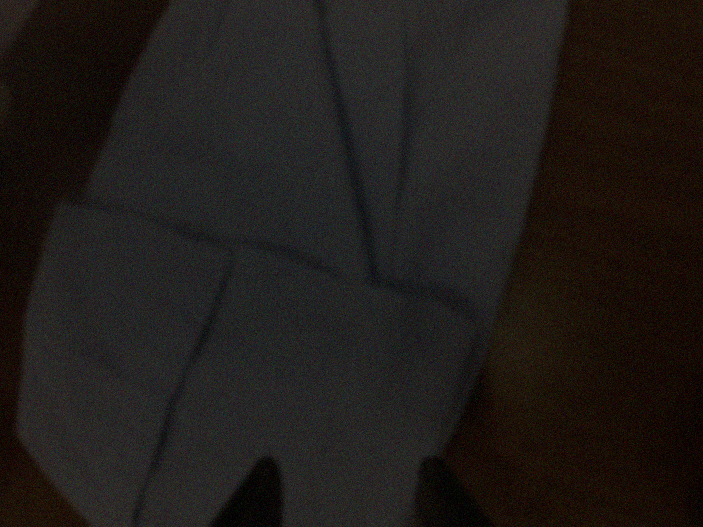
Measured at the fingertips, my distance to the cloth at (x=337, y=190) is 0.118 metres.
